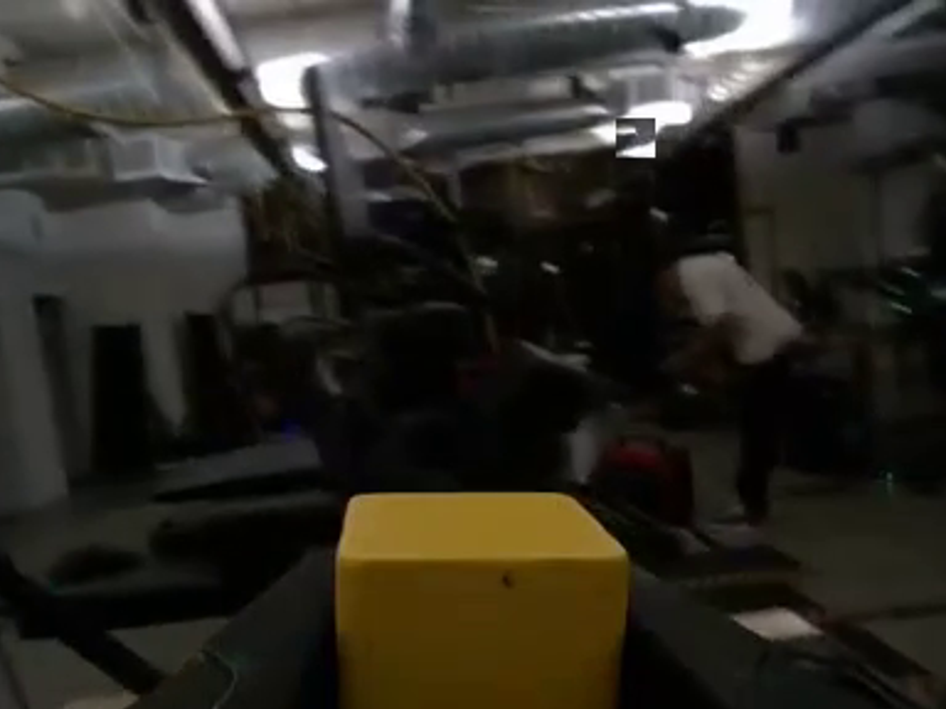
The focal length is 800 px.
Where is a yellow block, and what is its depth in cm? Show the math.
Pixel: (481, 577)
Opposite edges: (341, 690), (617, 690)
Apparent size = 617 - 341 = 276 px
Actual size ≈ 2.8 cm
Distance from the camera = focal length · actual size / apparent size = 800 · 2.8 / 276 = 8.1 cm
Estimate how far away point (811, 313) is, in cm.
467.0
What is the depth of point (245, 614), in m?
0.084
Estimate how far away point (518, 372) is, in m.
0.433
